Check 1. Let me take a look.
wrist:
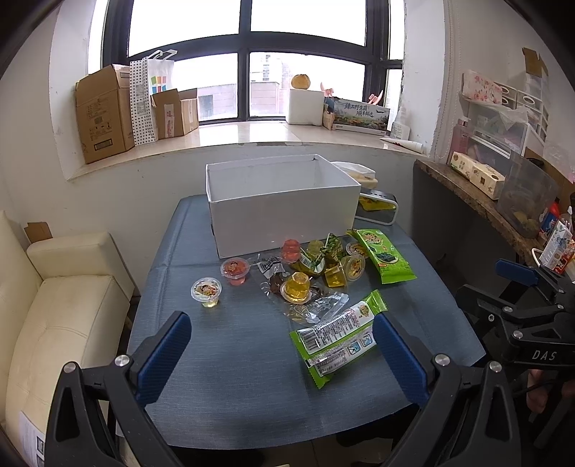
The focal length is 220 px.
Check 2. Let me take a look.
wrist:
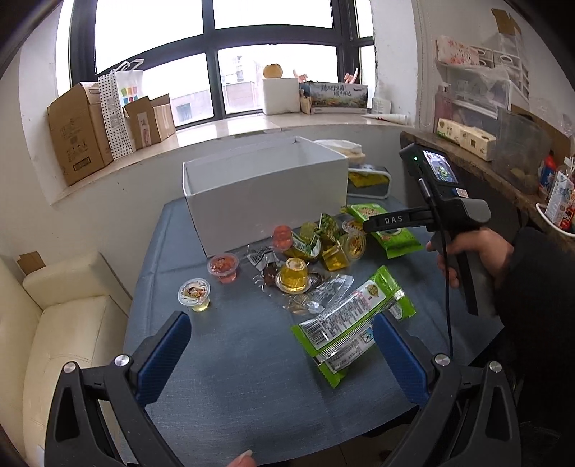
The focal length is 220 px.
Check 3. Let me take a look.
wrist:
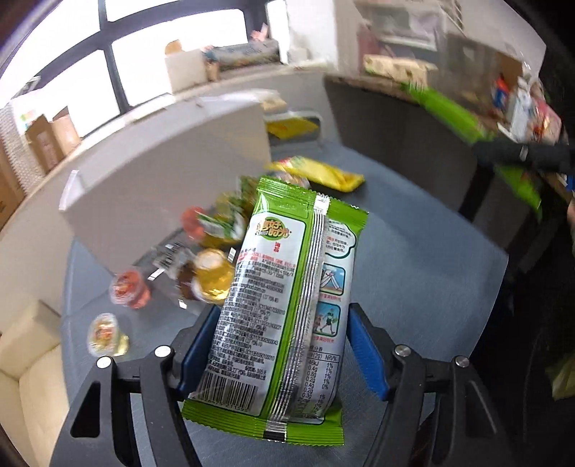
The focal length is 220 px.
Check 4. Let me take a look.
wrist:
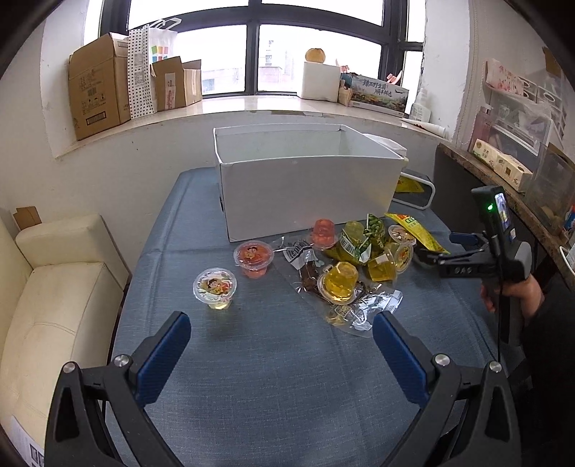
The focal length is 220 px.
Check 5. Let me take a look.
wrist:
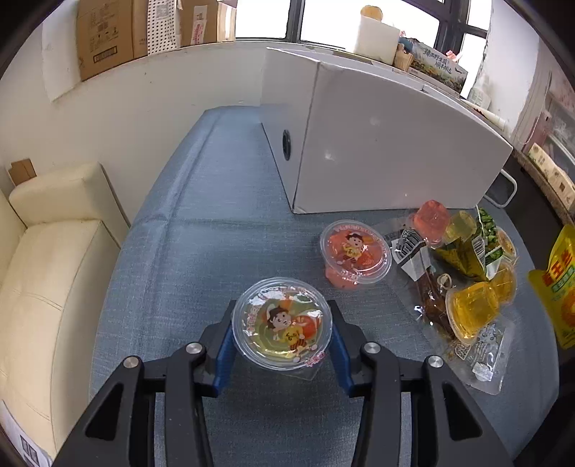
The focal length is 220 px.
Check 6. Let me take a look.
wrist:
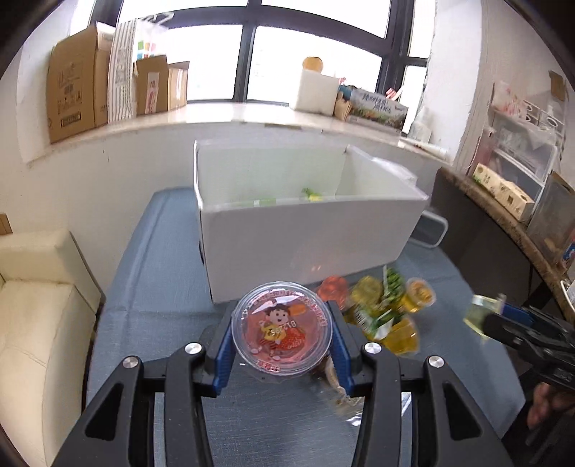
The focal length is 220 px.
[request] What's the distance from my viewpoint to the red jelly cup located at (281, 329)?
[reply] Measured from the camera, the red jelly cup located at (281, 329) is 0.096 meters away.
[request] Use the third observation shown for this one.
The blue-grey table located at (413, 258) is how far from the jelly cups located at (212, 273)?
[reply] distance from the jelly cups located at (212, 273) to the blue-grey table located at (413, 258) is roughly 0.201 meters
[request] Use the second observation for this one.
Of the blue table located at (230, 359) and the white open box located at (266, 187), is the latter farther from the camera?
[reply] Yes.
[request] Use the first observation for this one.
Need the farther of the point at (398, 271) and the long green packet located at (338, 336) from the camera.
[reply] Of the point at (398, 271) and the long green packet located at (338, 336), the one farther from the camera is the point at (398, 271).
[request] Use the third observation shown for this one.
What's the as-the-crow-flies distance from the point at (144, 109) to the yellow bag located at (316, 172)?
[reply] The vector from the point at (144, 109) to the yellow bag located at (316, 172) has a length of 0.637 meters.
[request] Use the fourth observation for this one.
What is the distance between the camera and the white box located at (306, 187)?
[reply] The white box located at (306, 187) is at a depth of 0.284 meters.
